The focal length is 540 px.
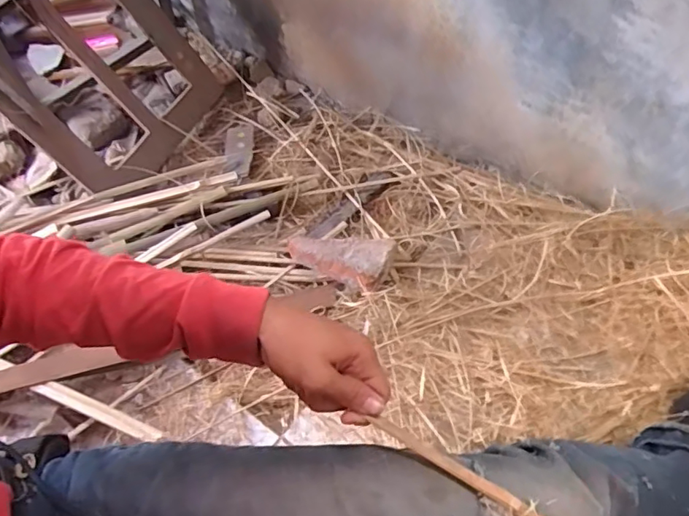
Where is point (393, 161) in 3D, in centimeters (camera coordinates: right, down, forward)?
(10.1, -19.8, 111.6)

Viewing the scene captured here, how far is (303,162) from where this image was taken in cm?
114.9

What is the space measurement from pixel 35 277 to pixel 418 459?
1.088 feet

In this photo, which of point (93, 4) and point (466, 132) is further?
point (93, 4)

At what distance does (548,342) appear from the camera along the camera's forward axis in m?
0.91

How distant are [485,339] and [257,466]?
54.4 cm

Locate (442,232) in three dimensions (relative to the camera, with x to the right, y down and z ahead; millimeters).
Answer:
(186, -49, 1031)

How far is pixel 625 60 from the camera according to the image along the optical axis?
772 millimetres

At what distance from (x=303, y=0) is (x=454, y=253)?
1.980 ft

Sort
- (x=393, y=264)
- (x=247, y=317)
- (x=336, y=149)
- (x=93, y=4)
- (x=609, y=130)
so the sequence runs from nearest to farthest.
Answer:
(x=247, y=317)
(x=609, y=130)
(x=393, y=264)
(x=336, y=149)
(x=93, y=4)

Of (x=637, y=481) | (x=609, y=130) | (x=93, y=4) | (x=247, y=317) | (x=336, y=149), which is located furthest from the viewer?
(x=93, y=4)

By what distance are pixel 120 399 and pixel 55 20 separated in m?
0.74

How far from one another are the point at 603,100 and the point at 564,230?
0.739 feet

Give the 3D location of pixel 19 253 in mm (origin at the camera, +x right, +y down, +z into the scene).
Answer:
(-258, -4, 431)

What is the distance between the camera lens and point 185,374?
905 mm

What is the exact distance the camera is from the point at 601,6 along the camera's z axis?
28.94 inches

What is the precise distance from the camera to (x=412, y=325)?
0.91 meters

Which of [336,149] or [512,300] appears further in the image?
[336,149]

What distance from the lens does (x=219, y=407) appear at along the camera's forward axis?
0.88m

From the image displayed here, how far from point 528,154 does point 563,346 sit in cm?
36.0

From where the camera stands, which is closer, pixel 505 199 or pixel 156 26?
pixel 505 199

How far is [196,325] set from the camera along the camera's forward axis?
1.424 ft

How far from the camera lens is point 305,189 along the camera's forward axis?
1.09 m
